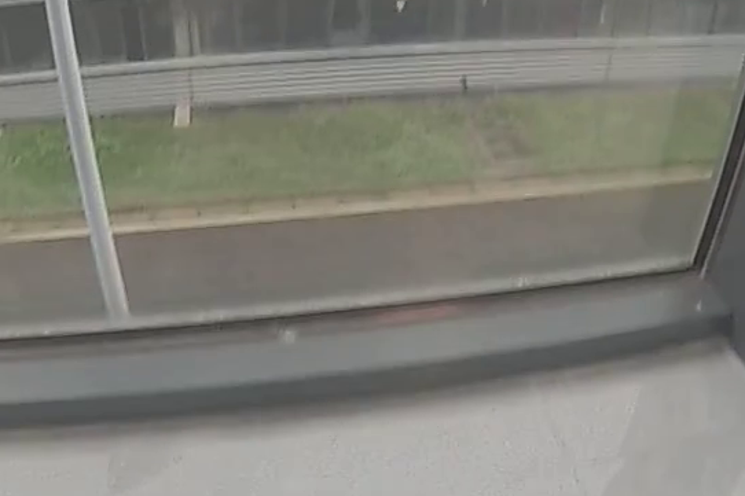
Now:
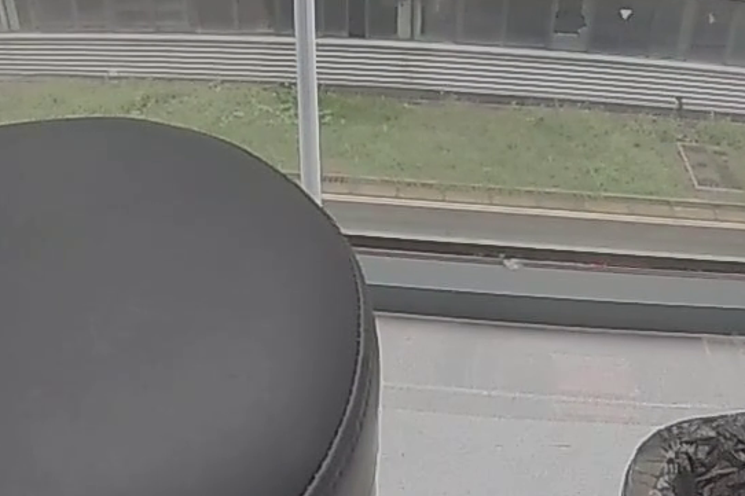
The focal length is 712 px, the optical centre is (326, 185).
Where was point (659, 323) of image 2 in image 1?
[476, 374]
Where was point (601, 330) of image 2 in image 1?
[409, 395]
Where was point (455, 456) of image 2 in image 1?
out of view
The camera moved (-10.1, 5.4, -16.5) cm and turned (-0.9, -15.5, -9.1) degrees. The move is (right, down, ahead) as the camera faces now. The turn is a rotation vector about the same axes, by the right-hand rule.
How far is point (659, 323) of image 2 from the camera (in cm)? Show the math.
Match in image 1: (476, 374)
Lens distortion: too large to triangulate
Depth by eye ≈ 84.3 cm
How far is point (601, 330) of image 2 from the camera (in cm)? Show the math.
Match in image 1: (409, 395)
Lens distortion: too large to triangulate
Depth by eye ≈ 85.9 cm
